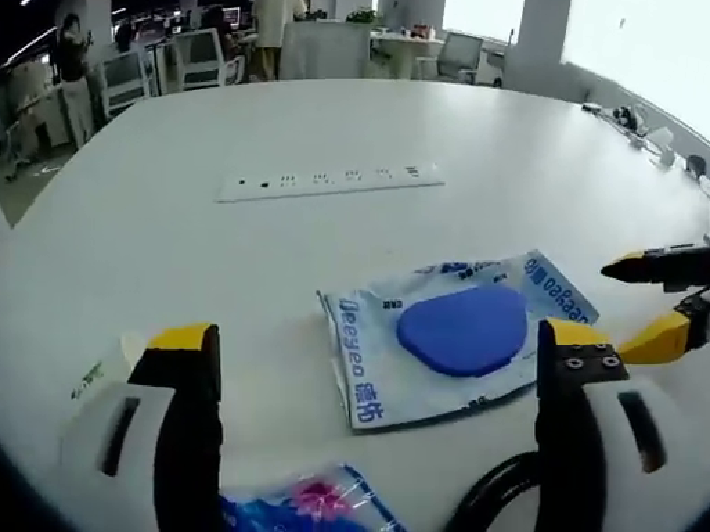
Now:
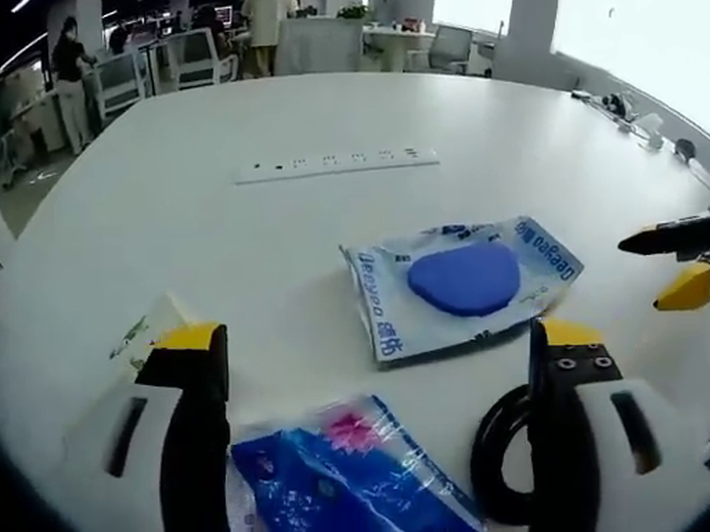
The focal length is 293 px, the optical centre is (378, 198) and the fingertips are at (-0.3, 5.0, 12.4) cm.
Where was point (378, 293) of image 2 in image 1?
[360, 348]
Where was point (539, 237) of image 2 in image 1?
[550, 279]
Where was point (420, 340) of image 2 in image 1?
[404, 405]
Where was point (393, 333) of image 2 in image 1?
[374, 396]
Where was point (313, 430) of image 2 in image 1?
[275, 500]
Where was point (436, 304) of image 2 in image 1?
[428, 362]
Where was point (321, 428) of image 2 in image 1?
[287, 496]
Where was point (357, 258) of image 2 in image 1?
[338, 306]
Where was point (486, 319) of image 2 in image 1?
[484, 380]
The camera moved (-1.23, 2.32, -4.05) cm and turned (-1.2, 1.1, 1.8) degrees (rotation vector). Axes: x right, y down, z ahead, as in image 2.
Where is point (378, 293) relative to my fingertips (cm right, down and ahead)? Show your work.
Same point in image 1: (360, 348)
Lens distortion: too large to triangulate
Estimated depth ≈ 22.1 cm
Right of the camera ≈ 0.0 cm
Down from the camera ≈ 7.4 cm
From the fingertips = (right, down, depth) − fingertips = (0.0, 7.4, 22.1) − (-0.3, 5.0, 12.4) = (0.3, 2.4, 9.7) cm
If I closed now, would that point be between the fingertips? no
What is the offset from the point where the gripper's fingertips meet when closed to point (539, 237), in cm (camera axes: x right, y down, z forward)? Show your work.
Same point in image 1: (550, 279)
Lens distortion: too large to triangulate
Estimated depth ≈ 27.0 cm
Right of the camera ≈ 16.7 cm
Down from the camera ≈ 4.1 cm
From the fingertips = (right, down, depth) − fingertips = (16.7, 4.1, 27.0) − (-0.3, 5.0, 12.4) = (17.0, -0.9, 14.6) cm
If I closed now, would that point be between the fingertips? no
